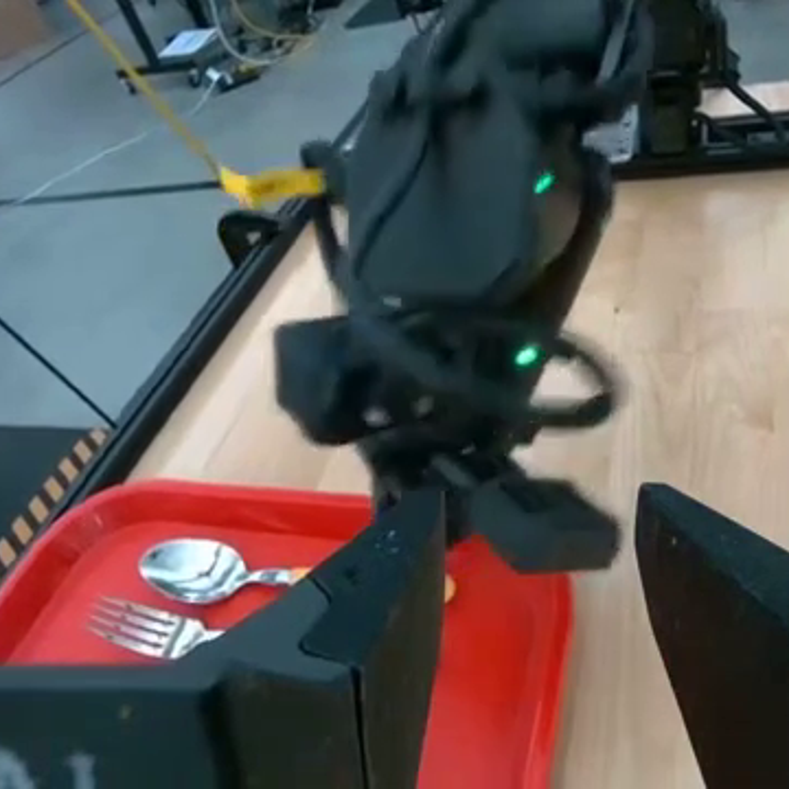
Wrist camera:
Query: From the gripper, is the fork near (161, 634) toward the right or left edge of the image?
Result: left
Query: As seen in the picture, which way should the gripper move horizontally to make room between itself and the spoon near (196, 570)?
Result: right
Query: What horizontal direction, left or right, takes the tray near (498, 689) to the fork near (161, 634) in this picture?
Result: left
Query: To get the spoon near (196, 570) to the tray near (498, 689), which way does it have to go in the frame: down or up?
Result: down
